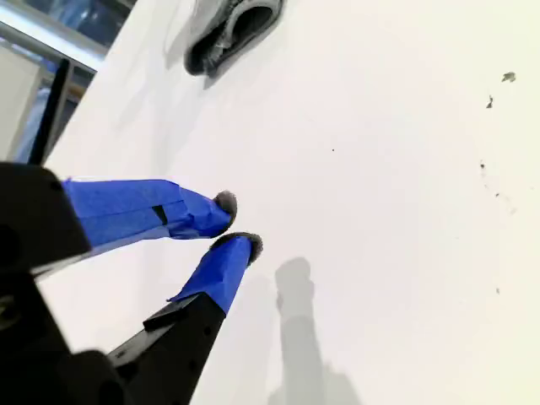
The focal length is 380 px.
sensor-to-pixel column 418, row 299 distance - 11.9 cm
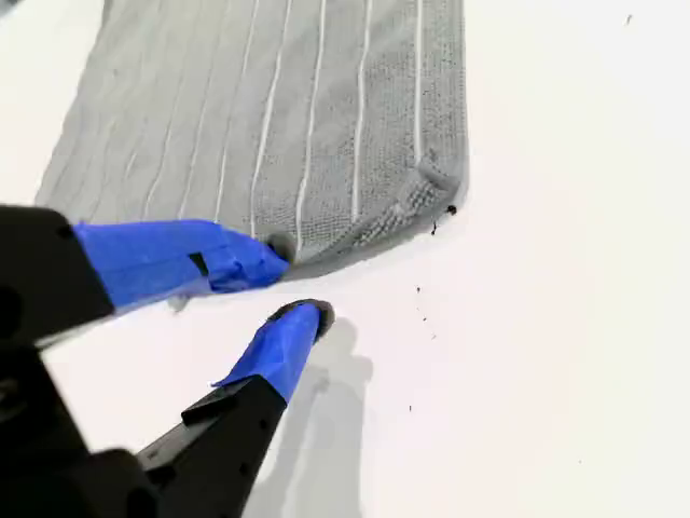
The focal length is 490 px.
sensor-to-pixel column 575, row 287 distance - 13.0 cm
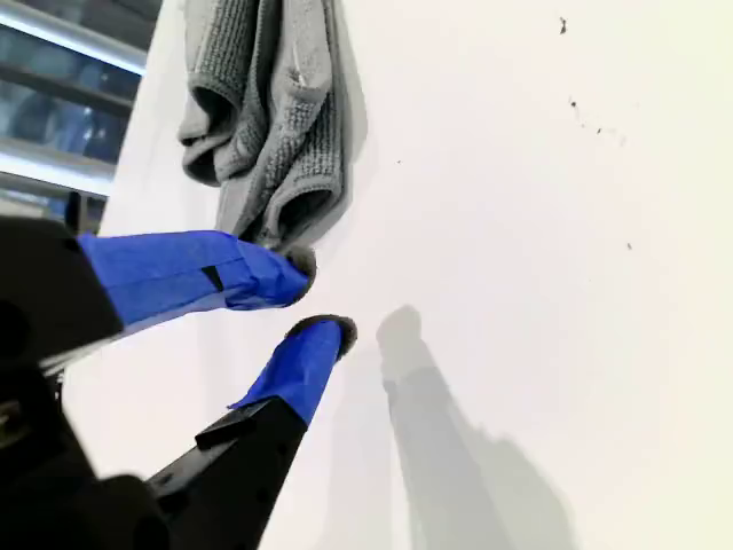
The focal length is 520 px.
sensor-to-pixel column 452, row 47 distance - 15.4 cm
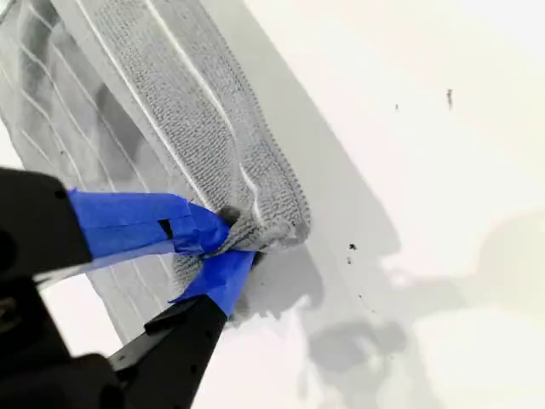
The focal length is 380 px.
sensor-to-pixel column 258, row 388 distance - 25.7 cm
